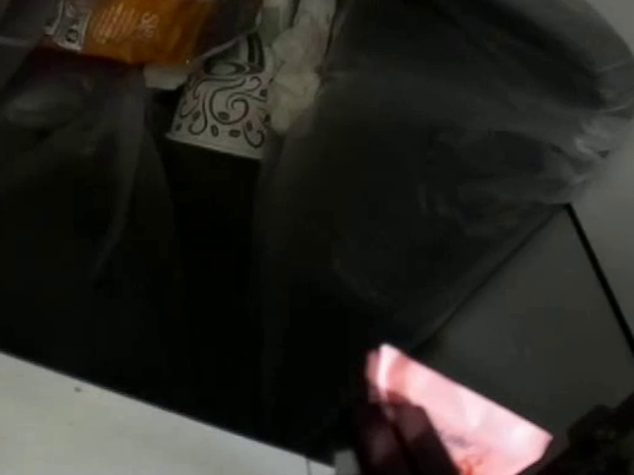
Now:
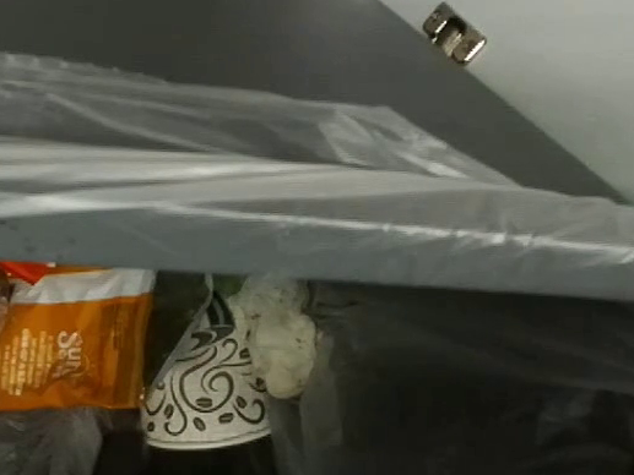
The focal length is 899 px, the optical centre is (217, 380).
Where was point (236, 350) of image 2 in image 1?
[258, 87]
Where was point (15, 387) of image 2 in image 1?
[101, 37]
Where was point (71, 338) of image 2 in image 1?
[151, 18]
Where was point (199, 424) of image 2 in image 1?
[214, 130]
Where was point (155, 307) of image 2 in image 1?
[215, 18]
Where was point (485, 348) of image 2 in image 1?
[423, 95]
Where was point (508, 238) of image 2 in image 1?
out of view
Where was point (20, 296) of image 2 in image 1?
out of view
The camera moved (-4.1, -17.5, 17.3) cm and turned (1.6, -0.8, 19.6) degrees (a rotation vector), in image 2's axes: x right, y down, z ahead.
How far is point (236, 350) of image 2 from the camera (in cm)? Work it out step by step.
Match in image 1: (258, 87)
Lens distortion: small
Corrected for the turn = (258, 87) rotated by (-1.6, 0.8, -19.6) degrees = (174, 115)
Parallax in y = 115 − 350 = -235 px
Pixels from centre = 115 − 380 = -265 px
Depth = (focal length × move down − pixels from centre × move ahead) / parallax = (899 × (-17.5) − (-265) × 17.3) / (-235) = (-15732.5 − (-4584.5)) / (-235) = -11148 / (-235) = 47.4 cm
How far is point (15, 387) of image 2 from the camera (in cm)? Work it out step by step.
Match in image 1: (101, 37)
Lens distortion: small
Corrected for the turn = (101, 37) rotated by (-1.6, 0.8, -19.6) degrees = (12, 122)
Parallax in y = 122 − 387 = -265 px
Pixels from centre = 122 − 380 = -258 px
Depth = (focal length × move down − pixels from centre × move ahead) / parallax = (899 × (-17.5) − (-258) × 17.3) / (-265) = (-15732.5 − (-4463.4)) / (-265) = -11269.1 / (-265) = 42.5 cm
